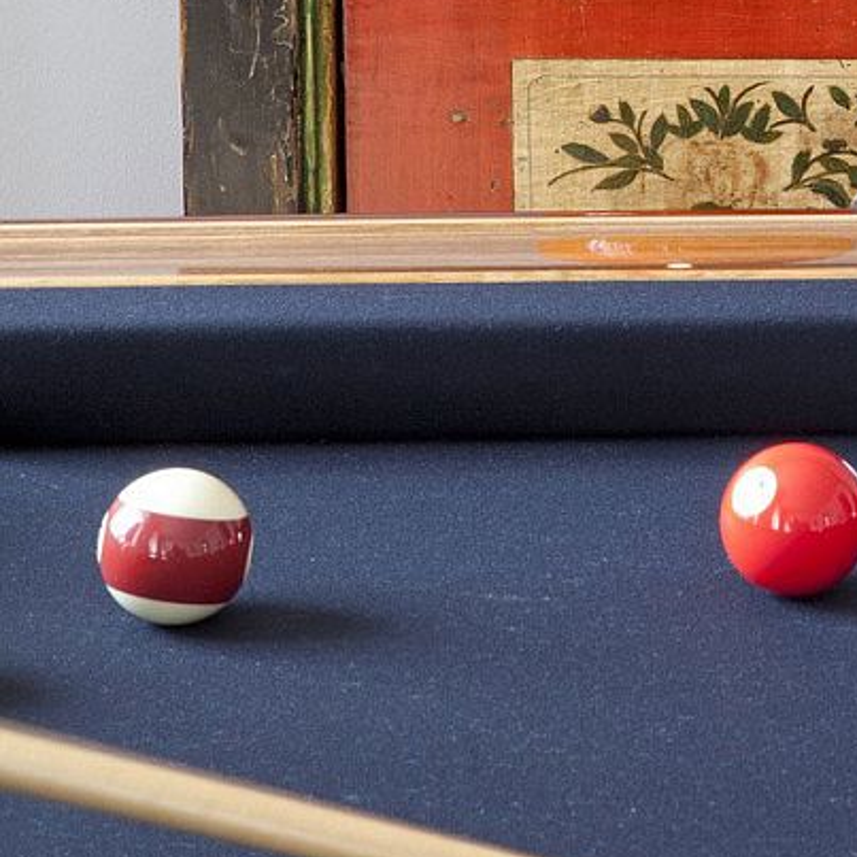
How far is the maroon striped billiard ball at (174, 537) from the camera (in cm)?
283.8
